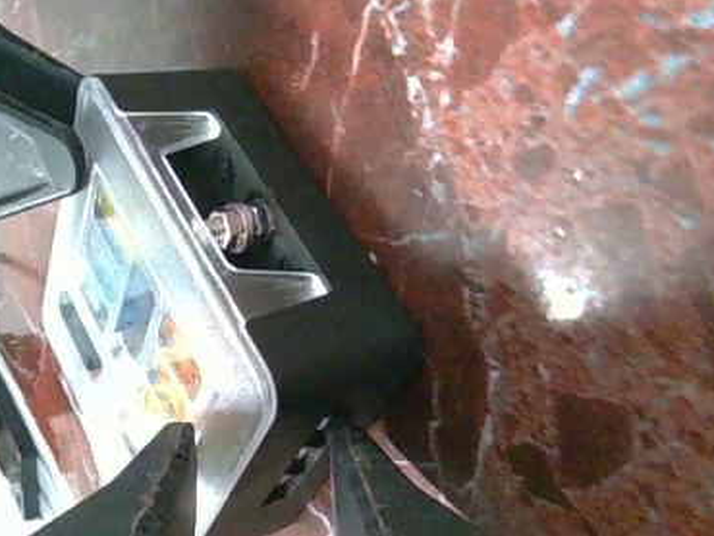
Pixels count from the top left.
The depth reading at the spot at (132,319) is 15.5 cm.
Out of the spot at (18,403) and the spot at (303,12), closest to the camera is the spot at (303,12).
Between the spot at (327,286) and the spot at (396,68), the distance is 3.9 cm.
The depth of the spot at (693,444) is 10.1 cm.
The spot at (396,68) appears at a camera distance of 13.3 cm.
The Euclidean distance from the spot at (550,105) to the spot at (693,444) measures 4.9 cm.
